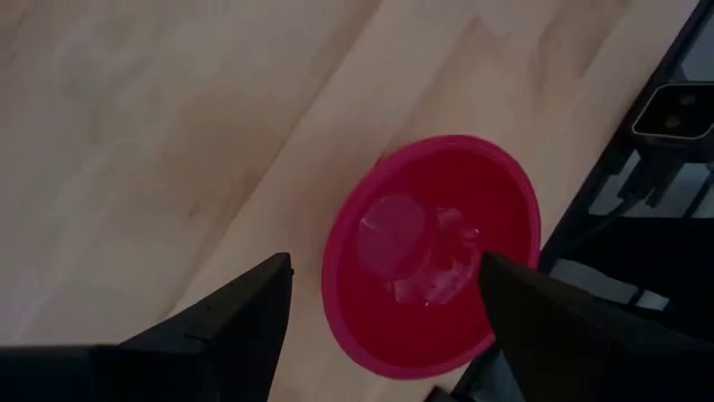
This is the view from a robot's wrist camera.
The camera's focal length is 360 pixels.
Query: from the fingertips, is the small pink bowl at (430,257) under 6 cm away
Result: No
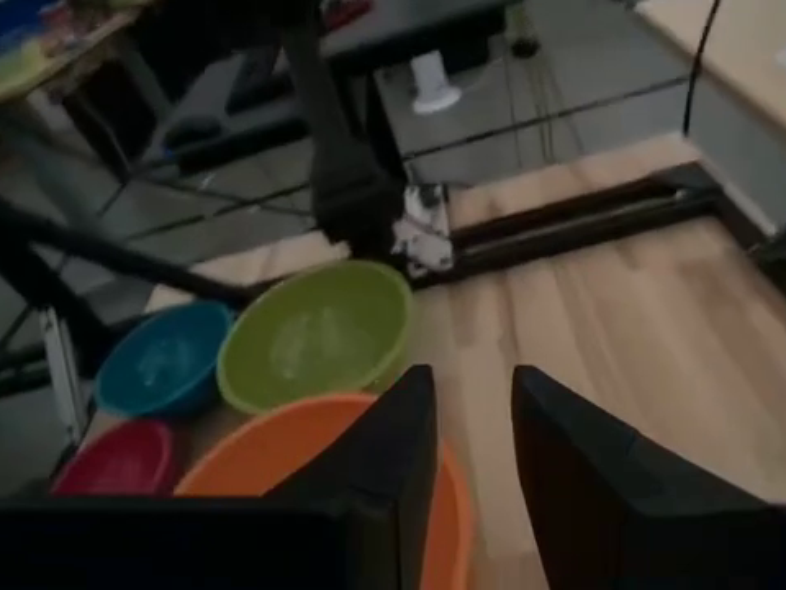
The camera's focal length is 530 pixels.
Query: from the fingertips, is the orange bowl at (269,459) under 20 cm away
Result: No
